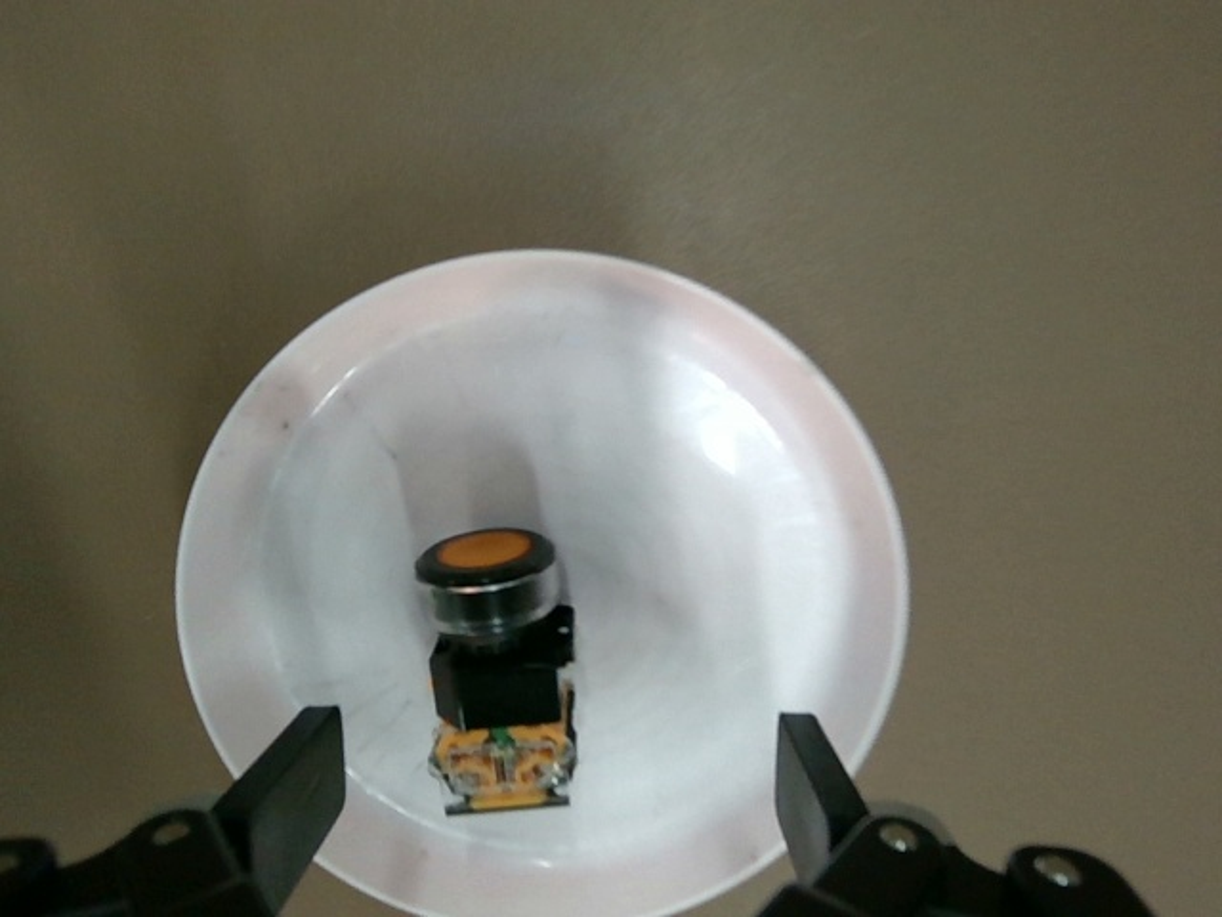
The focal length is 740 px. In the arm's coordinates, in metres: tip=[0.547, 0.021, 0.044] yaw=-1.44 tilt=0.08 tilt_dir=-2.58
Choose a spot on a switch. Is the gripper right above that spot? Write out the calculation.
Switch: at (493, 660)
Spot straight below the gripper: (568, 700)
Gap right in the picture ≈ -0.018 m
Gap up in the picture ≈ 0.010 m
Picture right, in the arm's axes = (cos(yaw), sin(yaw)) = (cos(-1.44), sin(-1.44)) = (0.130, -0.991)
Picture up, in the arm's axes = (-sin(yaw), cos(yaw)) = (0.991, 0.130)
Move = gap right · picture right + gap up · picture up = -0.018 · (0.130, -0.991) + 0.010 · (0.991, 0.130) = (0.008, 0.019) m
New position = tip + move = (0.547, 0.021) + (0.008, 0.019) = (0.555, 0.040) m
Distance to move = √(0.008² + 0.019²) = 0.021 m
Lined up (within 0.02 m)? 0.021 ≥ 0.02, so no
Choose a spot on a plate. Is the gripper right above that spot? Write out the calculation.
Plate: at (764, 478)
Spot straight below the gripper: (568, 700)
Gap right in the picture ≈ 0.052 m
Gap up in the picture ≈ 0.048 m
Picture right, in the arm's axes = (cos(yaw), sin(yaw)) = (cos(-1.44), sin(-1.44)) = (0.130, -0.991)
Picture up, in the arm's axes = (-sin(yaw), cos(yaw)) = (0.991, 0.130)
Move = gap right · picture right + gap up · picture up = 0.052 · (0.130, -0.991) + 0.048 · (0.991, 0.130) = (0.054, -0.045) m
New position = tip + move = (0.547, 0.021) + (0.054, -0.045) = (0.601, -0.024) m
Distance to move = √(0.054² + (-0.045)²) = 0.070 m
Lined up (within 0.02 m)? 0.070 ≥ 0.02, so no
